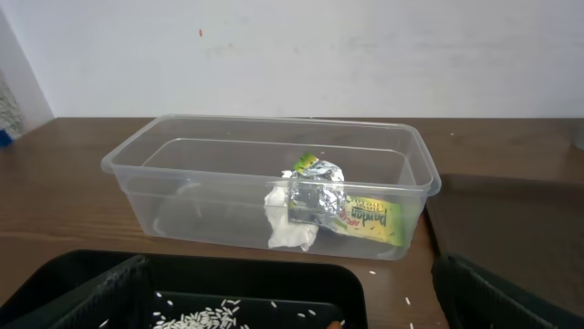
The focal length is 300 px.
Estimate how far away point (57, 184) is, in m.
0.434
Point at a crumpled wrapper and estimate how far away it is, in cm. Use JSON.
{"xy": [319, 196], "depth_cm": 26.7}
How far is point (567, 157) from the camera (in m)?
0.473
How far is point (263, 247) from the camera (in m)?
0.320
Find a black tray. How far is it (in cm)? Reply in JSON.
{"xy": [229, 275], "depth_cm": 26.5}
